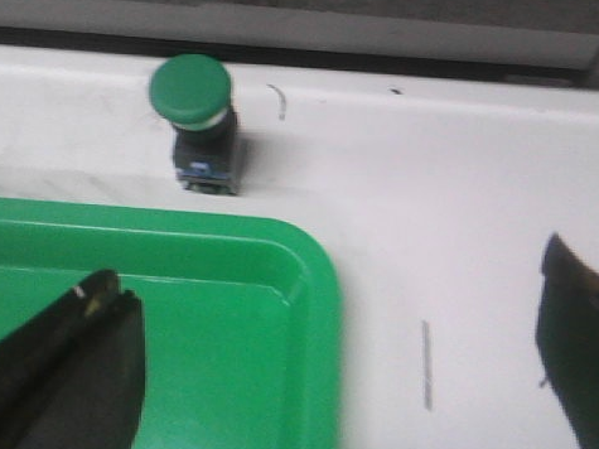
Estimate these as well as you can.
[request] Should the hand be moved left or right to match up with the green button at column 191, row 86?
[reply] Left.
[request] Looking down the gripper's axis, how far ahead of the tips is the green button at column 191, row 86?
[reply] Approximately 6.7 in.
